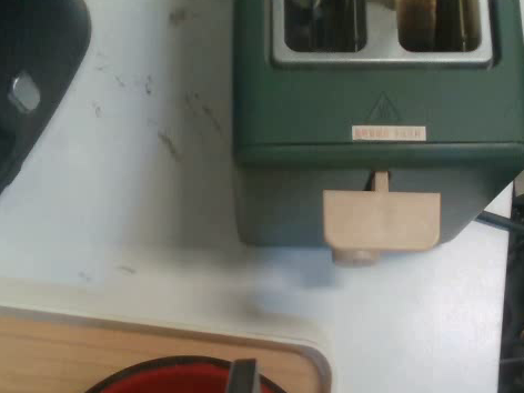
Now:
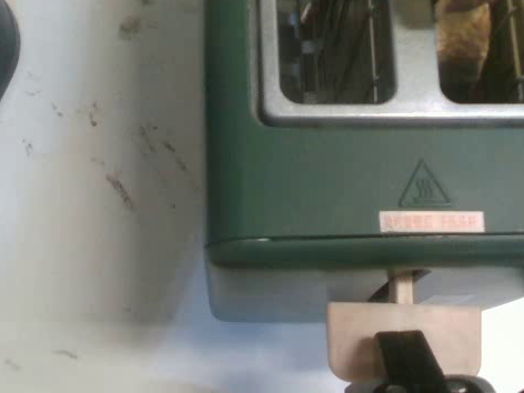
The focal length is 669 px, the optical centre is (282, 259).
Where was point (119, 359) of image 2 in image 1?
[167, 275]
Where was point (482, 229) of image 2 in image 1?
[424, 139]
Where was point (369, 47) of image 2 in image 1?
[352, 16]
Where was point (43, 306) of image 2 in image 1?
[109, 234]
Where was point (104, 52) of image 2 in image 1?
[157, 36]
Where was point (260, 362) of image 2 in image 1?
[278, 280]
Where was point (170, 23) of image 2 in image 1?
[209, 12]
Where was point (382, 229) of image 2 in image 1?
[353, 138]
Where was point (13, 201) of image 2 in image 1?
[86, 152]
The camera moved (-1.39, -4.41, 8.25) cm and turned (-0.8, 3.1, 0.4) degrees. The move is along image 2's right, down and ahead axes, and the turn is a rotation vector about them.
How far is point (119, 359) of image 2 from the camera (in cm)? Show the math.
Same point in image 1: (167, 275)
Lens distortion: small
With the camera's turn undone = (167, 275) rotated by (0.8, -3.1, -0.4) degrees = (129, 267)
Parallax in y = 267 − 359 = -92 px
Pixels from centre = 267 − 259 = 8 px
Depth = (focal length × move down − pixels from centre × move ahead) ÷ parallax = (669 × (-4.41) − 8 × 8.25) ÷ (-92) = (-2950.29 − 66) ÷ (-92) = -3016.29 ÷ (-92) = 32.8 cm
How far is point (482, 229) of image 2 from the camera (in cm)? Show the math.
Same point in image 1: (424, 139)
Lens distortion: small
With the camera's turn undone = (424, 139) rotated by (0.8, -3.1, -0.4) degrees = (386, 130)
Parallax in y = 130 − 229 = -99 px
Pixels from centre = 130 − 259 = -129 px
Depth = (focal length × move down − pixels from centre × move ahead) ÷ parallax = (669 × (-4.41) − (-129) × 8.25) ÷ (-99) = (-2950.29 − (-1064.25)) ÷ (-99) = -1886.04 ÷ (-99) = 19.1 cm
